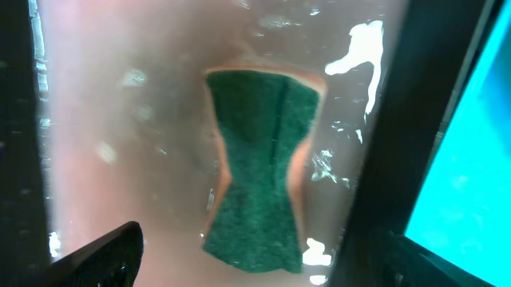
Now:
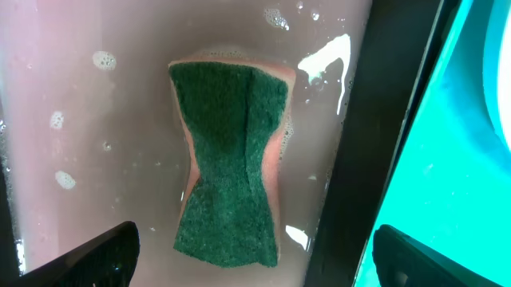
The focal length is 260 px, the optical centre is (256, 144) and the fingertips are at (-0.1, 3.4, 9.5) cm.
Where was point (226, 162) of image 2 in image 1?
[256, 169]
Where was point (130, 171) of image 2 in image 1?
[163, 174]
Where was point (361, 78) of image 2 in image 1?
[393, 87]
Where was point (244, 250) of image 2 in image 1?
[270, 256]
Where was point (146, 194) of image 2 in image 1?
[178, 195]
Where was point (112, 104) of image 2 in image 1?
[148, 110]
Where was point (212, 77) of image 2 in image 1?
[247, 85]
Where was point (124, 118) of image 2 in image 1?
[159, 123]
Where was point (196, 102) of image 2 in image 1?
[231, 109]
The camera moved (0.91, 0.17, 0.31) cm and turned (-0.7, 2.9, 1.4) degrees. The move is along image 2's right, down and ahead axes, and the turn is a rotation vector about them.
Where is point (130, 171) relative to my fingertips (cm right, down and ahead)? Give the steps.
Match in image 1: (163, 174)
Lens distortion: small
Without the rotation = (163, 174) rotated by (0.7, -2.9, -1.4) degrees = (149, 174)
Disparity in x = 149 − 130 = 19 px
Pixels from centre = 149 − 256 = -107 px
Depth = (focal length × move right − pixels from centre × move ahead) / disparity = (260 × 0.91 − (-107) × 0.31) / 19 = (236.6 − (-33.17)) / 19 = 269.77 / 19 = 14.2 cm
Right of the camera = (x − centre x) × depth / focal length = (130 − 256) × 14.2 / 260 = -6.9 cm
Down from the camera = (y − centre y) × depth / focal length = (171 − 144) × 14.2 / 260 = 1.5 cm
Offset = (right, down, depth) − fingertips = (-6.9, 1.5, 14.2) − (-0.1, 3.4, 9.5) = (-6.8, -1.9, 4.7) cm
Would the fingertips close on that exact spot? no
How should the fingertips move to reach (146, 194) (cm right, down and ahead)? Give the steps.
Match in image 1: (178, 195)
Lens distortion: small
Without the rotation = (178, 195) rotated by (0.7, -2.9, -1.4) degrees = (165, 195)
Disparity in x = 165 − 146 = 19 px
Pixels from centre = 165 − 256 = -91 px
Depth = (focal length × move right − pixels from centre × move ahead) / disparity = (260 × 0.91 − (-91) × 0.31) / 19 = (236.6 − (-28.21)) / 19 = 264.81 / 19 = 13.9 cm
Right of the camera = (x − centre x) × depth / focal length = (146 − 256) × 13.9 / 260 = -5.9 cm
Down from the camera = (y − centre y) × depth / focal length = (194 − 144) × 13.9 / 260 = 2.7 cm
Offset = (right, down, depth) − fingertips = (-5.9, 2.7, 13.9) − (-0.1, 3.4, 9.5) = (-5.8, -0.7, 4.4) cm
Would the fingertips close on that exact spot? no
